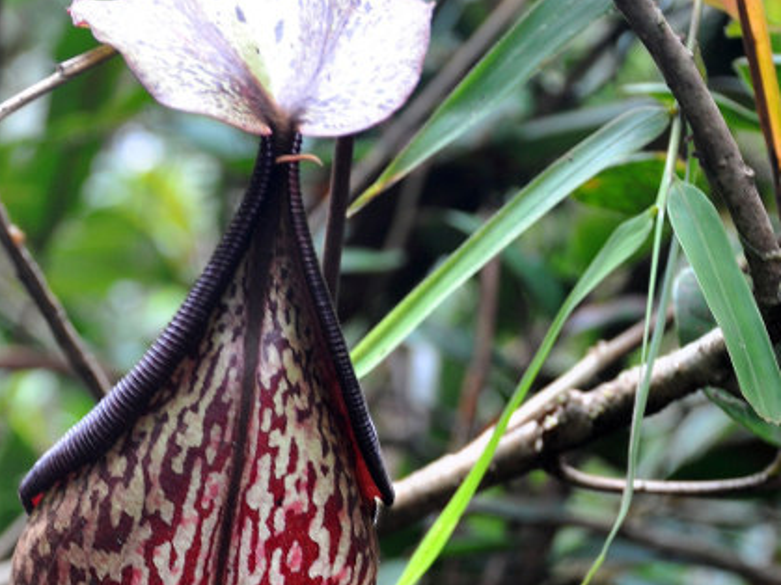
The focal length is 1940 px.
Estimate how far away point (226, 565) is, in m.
0.309
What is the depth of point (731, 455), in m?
0.496
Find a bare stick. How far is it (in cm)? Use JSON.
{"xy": [21, 258], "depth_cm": 35.8}
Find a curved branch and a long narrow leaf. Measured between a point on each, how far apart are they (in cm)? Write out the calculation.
Curved branch: pixel (563, 427), depth ≈ 35.1 cm
Long narrow leaf: pixel (479, 468), depth ≈ 31.8 cm
Difference in the image plane ≈ 2.1 cm
Depth difference = 35.1 - 31.8 = 3.3 cm
Straight-line distance = √(difference in the image plane² + depth difference²) = √(2.1² + 3.3²) = 3.9 cm
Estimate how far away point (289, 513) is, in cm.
31.0
